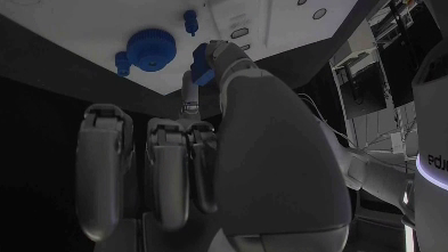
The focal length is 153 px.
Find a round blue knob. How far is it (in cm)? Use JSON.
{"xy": [147, 47], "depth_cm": 15.5}
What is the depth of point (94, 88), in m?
0.215
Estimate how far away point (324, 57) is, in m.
0.372
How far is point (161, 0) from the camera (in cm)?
12.3
